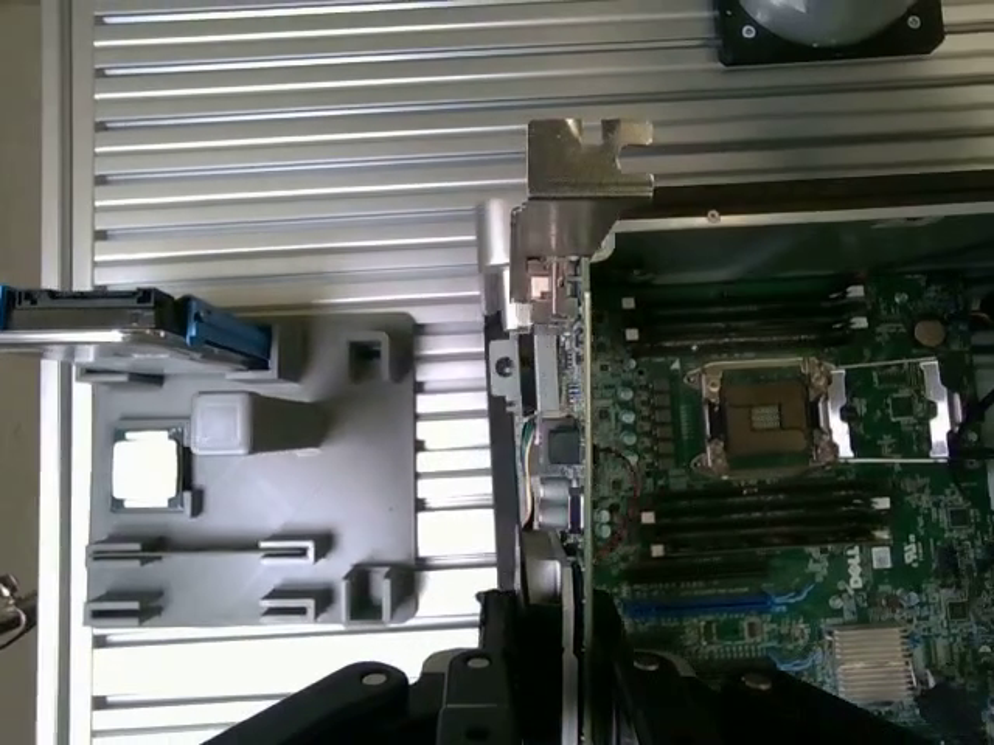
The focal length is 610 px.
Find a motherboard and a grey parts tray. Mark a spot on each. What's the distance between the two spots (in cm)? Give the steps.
Motherboard: at (792, 519), depth ≈ 39.1 cm
Grey parts tray: at (284, 536), depth ≈ 40.9 cm
Difference across the image ≈ 33.3 cm
Depth difference = 40.9 - 39.1 = 1.8 cm
Distance = √(difference across the image² + depth difference²) = √(33.3² + 1.8²) = 33.3 cm
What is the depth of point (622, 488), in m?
0.397
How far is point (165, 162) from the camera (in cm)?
43.8
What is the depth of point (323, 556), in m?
0.408
